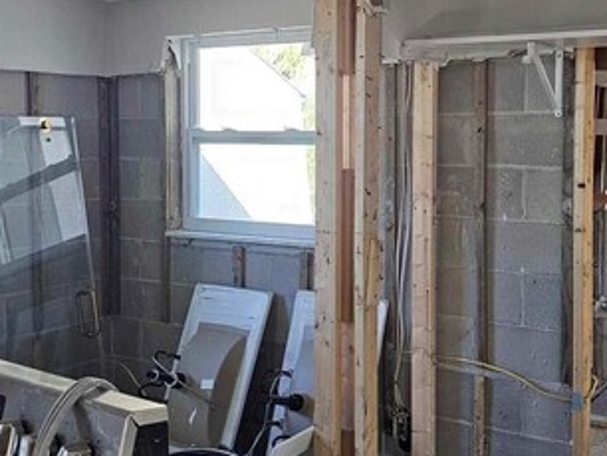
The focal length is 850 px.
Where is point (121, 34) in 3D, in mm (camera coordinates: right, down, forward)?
(-994, -1072, 4793)

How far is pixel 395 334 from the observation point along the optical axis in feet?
12.7

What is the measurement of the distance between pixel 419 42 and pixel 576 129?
72 cm

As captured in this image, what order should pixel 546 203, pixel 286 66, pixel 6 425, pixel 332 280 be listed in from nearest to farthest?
pixel 6 425 → pixel 332 280 → pixel 546 203 → pixel 286 66

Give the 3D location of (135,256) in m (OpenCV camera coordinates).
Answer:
(-0.92, 0.15, 4.86)

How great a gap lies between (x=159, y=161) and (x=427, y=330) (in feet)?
5.97

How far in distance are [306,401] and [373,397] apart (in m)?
0.94

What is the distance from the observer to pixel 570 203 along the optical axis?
3392 mm

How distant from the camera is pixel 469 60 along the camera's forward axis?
3.55 m

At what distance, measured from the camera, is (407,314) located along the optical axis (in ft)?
12.6

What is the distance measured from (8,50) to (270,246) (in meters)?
1.64

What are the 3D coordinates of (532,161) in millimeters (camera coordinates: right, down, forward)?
(954, -276, 3476)

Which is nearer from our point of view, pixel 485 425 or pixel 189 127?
pixel 485 425

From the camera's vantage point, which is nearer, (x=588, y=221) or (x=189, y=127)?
(x=588, y=221)

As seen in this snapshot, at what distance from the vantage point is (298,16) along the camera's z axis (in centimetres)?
413

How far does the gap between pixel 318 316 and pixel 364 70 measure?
2.80 feet

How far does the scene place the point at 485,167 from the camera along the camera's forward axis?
3.59 meters

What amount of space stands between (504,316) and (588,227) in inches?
21.9

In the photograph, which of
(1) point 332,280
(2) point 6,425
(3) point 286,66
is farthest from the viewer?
(3) point 286,66

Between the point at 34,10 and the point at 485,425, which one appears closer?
the point at 485,425

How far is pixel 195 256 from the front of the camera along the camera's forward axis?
461 centimetres

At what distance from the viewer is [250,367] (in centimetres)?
421

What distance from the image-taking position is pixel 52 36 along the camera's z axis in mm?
4603
